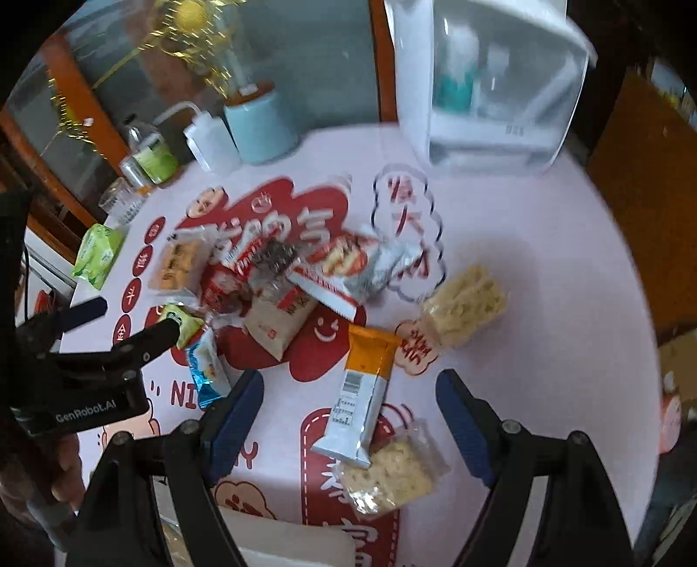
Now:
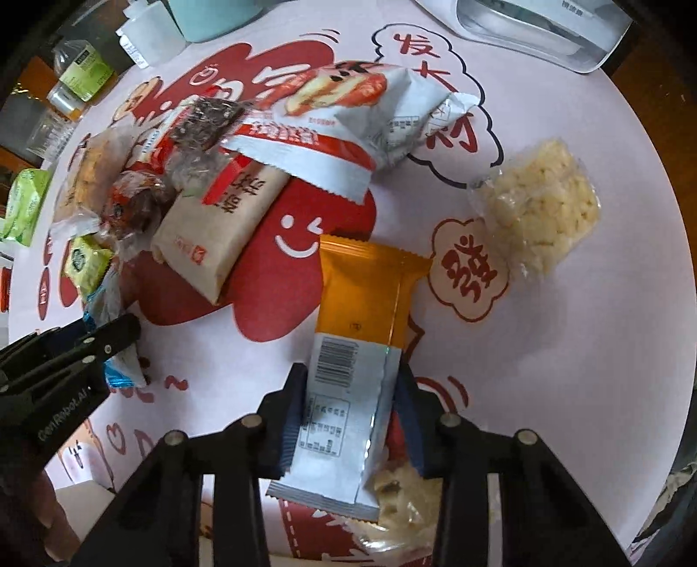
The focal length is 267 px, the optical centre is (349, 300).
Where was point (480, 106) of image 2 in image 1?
[437, 240]
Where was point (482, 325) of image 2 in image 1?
[421, 377]
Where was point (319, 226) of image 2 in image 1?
[337, 324]
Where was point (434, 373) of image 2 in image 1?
[394, 402]
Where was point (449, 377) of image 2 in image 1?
[402, 404]
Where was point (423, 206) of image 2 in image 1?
[391, 314]
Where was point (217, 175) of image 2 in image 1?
[284, 293]
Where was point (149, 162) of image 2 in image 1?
[234, 270]
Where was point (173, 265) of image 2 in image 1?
[255, 337]
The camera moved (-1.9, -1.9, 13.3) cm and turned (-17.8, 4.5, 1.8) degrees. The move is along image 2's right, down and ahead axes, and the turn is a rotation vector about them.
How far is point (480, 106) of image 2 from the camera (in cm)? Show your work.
Match in image 1: (437, 240)
Lens distortion: too large to triangulate
Depth: about 14.3 cm
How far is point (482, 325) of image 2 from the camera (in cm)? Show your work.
Match in image 1: (421, 377)
Lens distortion: too large to triangulate
Depth: about 12.8 cm
